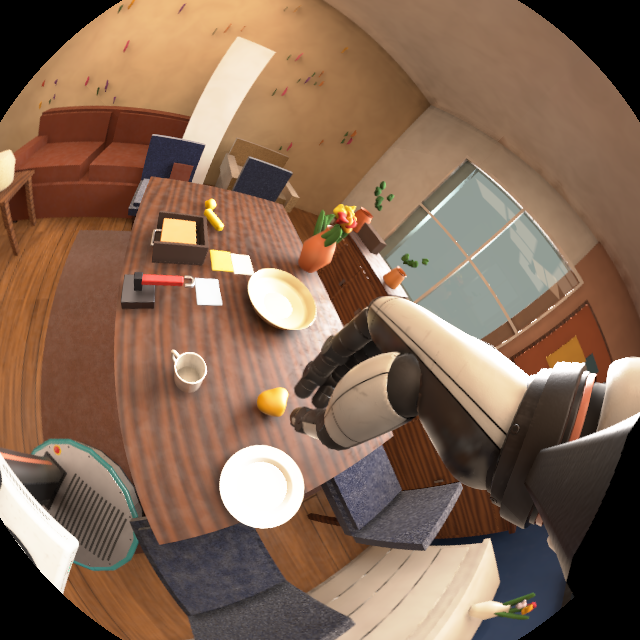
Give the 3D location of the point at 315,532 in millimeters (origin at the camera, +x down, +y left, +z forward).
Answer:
(1422, 30, 1045)

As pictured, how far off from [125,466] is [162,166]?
2135 millimetres

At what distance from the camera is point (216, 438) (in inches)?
21.04

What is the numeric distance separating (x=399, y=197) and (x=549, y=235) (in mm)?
2212

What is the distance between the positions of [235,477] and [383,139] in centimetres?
427.7

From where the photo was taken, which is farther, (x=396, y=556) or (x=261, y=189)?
(x=261, y=189)

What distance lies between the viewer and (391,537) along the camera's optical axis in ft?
2.124

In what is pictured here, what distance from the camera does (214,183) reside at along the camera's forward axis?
2.562 meters

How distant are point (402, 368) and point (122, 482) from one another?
1.183 m

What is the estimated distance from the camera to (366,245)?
2.190 metres

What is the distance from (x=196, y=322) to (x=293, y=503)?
0.662m

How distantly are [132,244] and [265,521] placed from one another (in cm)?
108.3

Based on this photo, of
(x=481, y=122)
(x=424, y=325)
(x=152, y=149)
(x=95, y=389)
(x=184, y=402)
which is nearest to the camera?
(x=424, y=325)

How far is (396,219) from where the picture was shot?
119.56 inches

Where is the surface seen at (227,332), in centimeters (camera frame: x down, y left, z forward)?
(4.4, 32.6, 75.3)

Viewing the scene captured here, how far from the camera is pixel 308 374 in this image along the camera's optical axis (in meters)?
0.220

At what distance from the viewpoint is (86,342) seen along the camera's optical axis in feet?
2.808

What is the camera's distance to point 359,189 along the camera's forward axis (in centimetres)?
350.9

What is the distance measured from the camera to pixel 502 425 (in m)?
0.052

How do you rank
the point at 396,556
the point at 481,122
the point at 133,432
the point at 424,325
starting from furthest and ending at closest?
the point at 481,122, the point at 396,556, the point at 133,432, the point at 424,325

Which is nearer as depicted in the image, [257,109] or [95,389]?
[95,389]

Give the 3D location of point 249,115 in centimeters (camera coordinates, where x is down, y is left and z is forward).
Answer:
(-251.6, 86.8, 188.8)
